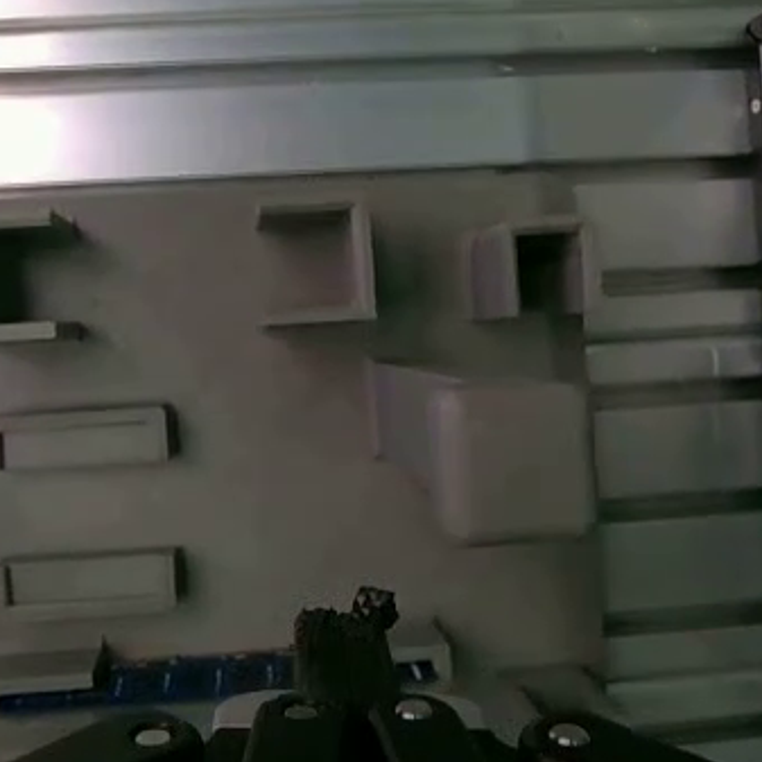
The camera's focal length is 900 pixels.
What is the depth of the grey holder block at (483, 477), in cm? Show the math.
Actual size ≈ 2.9 cm
Edge pixels: (483, 383), (483, 543)
Apparent size = 543 − 383 = 160 px
Distance from the camera = focal length × actual size ÷ apparent size = 900 × 2.9 ÷ 160 = 16.3 cm
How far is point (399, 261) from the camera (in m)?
0.30
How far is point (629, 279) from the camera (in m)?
0.32
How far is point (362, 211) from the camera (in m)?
0.27
